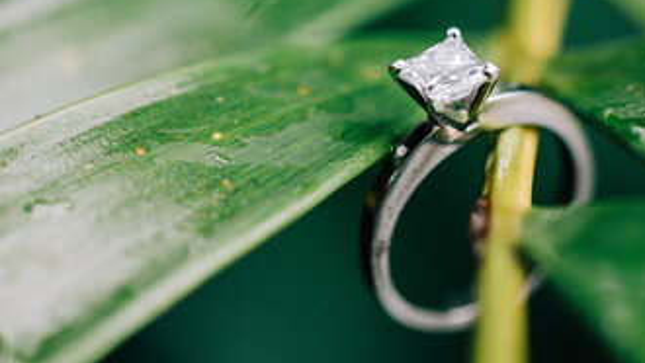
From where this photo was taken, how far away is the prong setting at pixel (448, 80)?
It's about 0.103 meters away.
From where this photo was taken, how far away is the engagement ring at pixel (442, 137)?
It's about 0.106 meters away.
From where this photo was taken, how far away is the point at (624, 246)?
It's about 0.089 meters away.
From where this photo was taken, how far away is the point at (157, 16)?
It's about 0.126 meters away.
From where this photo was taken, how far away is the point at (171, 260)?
It's about 0.090 meters away.
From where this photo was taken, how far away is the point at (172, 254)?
It's about 0.090 meters away.
